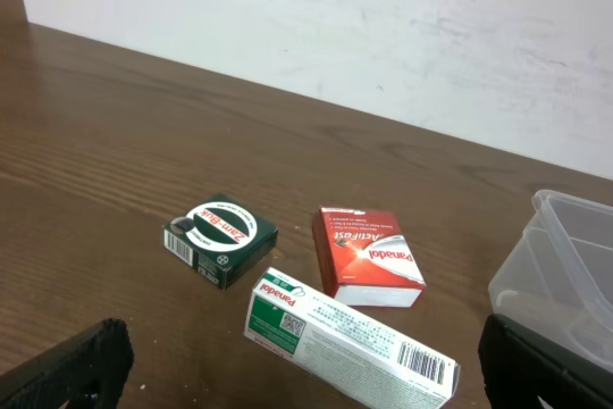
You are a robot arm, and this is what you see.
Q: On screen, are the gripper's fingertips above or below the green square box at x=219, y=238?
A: In the image, the gripper's fingertips are below the green square box at x=219, y=238.
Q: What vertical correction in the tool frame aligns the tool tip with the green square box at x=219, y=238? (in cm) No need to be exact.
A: It's 7 cm down.
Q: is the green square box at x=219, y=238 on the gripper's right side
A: no
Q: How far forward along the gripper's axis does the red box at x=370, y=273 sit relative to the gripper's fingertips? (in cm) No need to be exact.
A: About 16 cm, forward only.
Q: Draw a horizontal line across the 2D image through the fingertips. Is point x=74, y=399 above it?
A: No.
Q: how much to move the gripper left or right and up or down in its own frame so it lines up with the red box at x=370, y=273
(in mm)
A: Move 55 mm to the right and 96 mm down.
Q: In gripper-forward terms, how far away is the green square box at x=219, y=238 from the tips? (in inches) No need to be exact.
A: Roughly 7 in.
